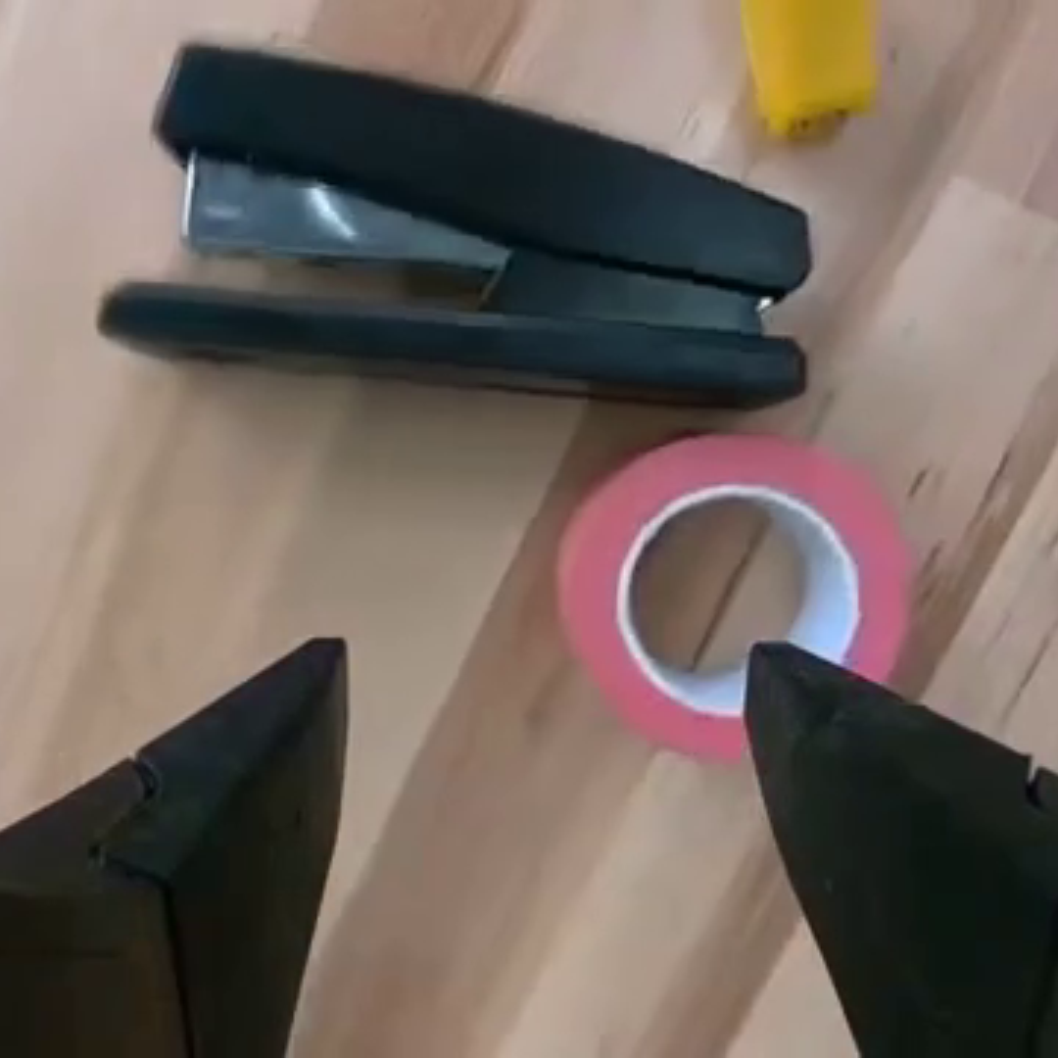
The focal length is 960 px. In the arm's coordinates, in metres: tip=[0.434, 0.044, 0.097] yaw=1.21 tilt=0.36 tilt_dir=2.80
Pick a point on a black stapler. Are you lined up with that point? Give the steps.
Black stapler: at (357, 166)
Spot straight below the gripper: (519, 636)
Gap right in the image: about -0.028 m
Gap up in the image: about 0.082 m
Image right, in the arm's axes = (cos(yaw), sin(yaw)) = (cos(1.21), sin(1.21)) = (0.353, 0.936)
Image up, in the arm's axes = (-sin(yaw), cos(yaw)) = (-0.936, 0.353)
Move = gap right * image right + gap up * image up = -0.028 * (0.353, 0.936) + 0.082 * (-0.936, 0.353) = (-0.087, 0.003) m
Target = tip + move = (0.434, 0.044) + (-0.087, 0.003) = (0.347, 0.047) m
Length of the move = sqrt((-0.087)^2 + 0.003^2) = 0.087 m
Lined up (within 0.02 m)? 0.087 >= 0.02, so no
